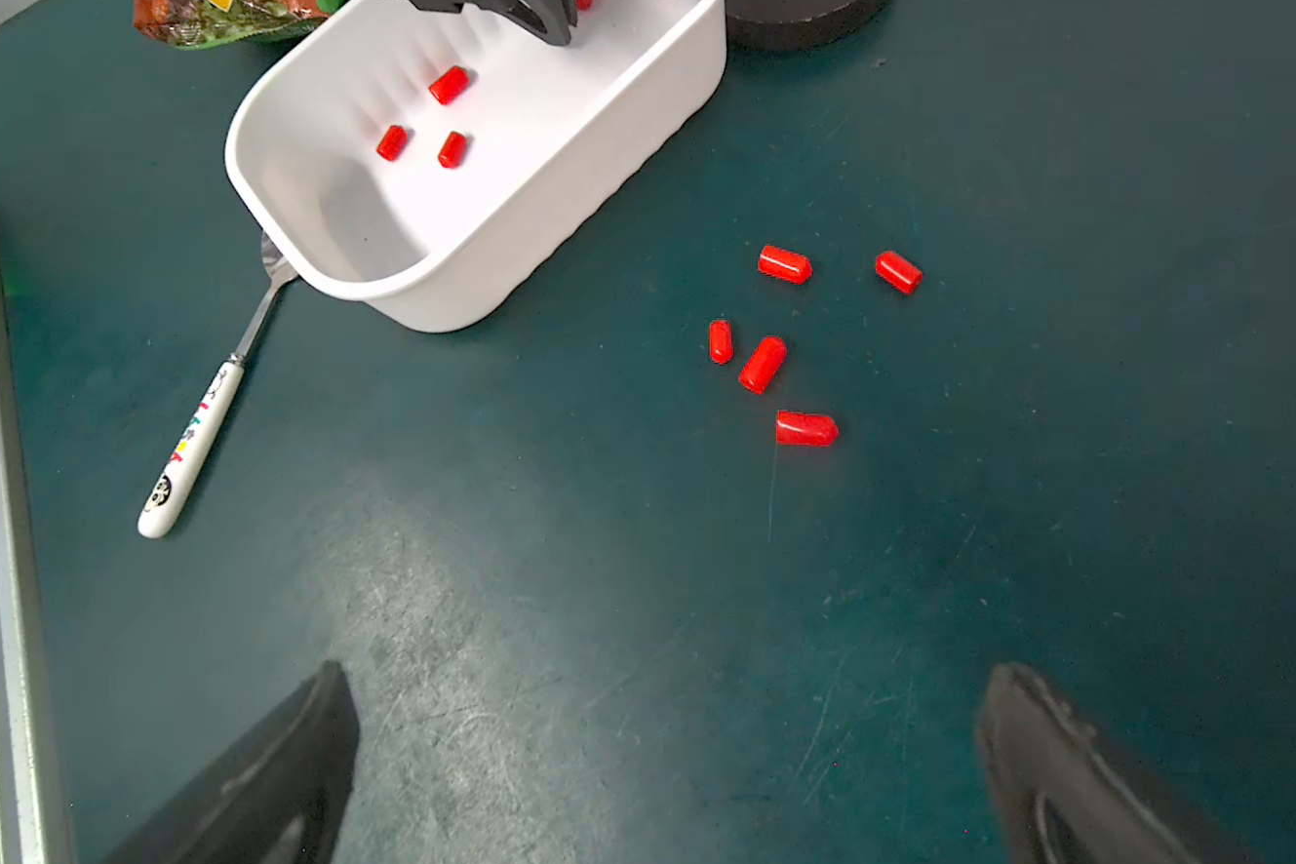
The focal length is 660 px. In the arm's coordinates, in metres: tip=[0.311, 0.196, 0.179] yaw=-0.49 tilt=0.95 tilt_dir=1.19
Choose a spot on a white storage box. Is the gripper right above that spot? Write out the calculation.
White storage box: pixel (456, 251)
Spot straight below the gripper: (727, 714)
Gap right in the picture ≈ -0.103 m
Gap up in the picture ≈ 0.161 m
Picture right, in the arm's axes = (cos(yaw), sin(yaw)) = (cos(-0.49), sin(-0.49)) = (0.882, -0.471)
Picture up, in the arm's axes = (-sin(yaw), cos(yaw)) = (0.471, 0.882)
Move = gap right × picture right + gap up × picture up = -0.103 × (0.882, -0.471) + 0.161 × (0.471, 0.882) = (-0.015, 0.191) m
New position = tip + move = (0.311, 0.196) + (-0.015, 0.191) = (0.296, 0.387) m
Length of the move = √((-0.015)² + 0.191²) = 0.192 m
Lined up (within 0.02 m)? 0.192 ≥ 0.02, so no
